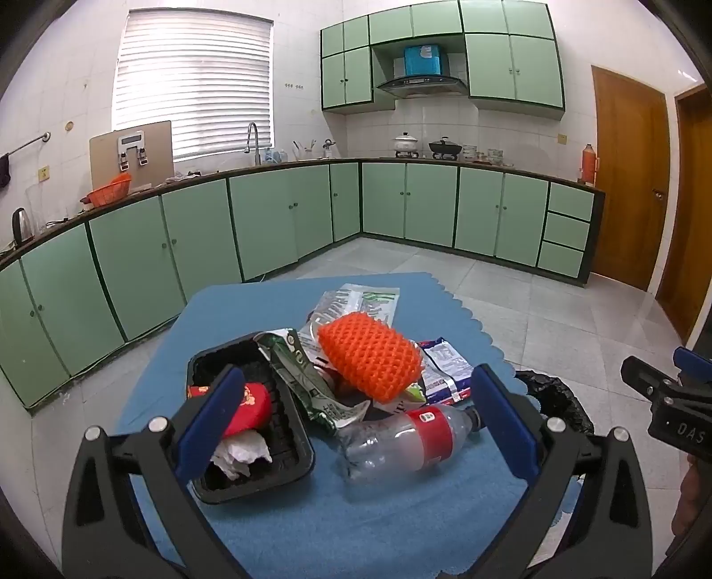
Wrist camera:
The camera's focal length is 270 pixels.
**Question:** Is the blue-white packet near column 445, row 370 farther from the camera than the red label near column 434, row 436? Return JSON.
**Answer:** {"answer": true}

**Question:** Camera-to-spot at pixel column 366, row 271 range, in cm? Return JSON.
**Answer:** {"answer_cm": 193.7}

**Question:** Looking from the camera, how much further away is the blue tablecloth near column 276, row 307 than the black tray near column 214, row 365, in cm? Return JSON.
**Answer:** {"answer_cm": 18.7}

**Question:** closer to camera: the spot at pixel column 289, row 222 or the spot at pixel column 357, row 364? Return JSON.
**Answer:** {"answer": "spot at pixel column 357, row 364"}

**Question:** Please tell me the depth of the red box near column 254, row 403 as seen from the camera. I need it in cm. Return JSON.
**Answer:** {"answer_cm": 24.5}

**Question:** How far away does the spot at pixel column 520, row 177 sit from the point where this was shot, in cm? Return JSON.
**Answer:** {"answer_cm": 161.3}

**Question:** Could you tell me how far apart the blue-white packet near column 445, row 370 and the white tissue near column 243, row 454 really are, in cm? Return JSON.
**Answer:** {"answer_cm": 25.8}

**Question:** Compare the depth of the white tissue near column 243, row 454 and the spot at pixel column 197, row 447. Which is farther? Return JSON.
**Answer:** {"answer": "white tissue near column 243, row 454"}

